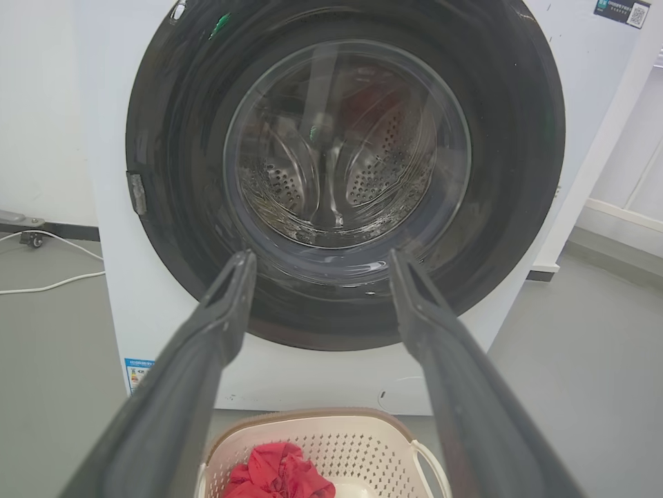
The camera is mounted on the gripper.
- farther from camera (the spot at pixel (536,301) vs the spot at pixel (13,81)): The spot at pixel (536,301)
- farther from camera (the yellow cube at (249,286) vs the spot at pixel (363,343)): No yellow cube visible
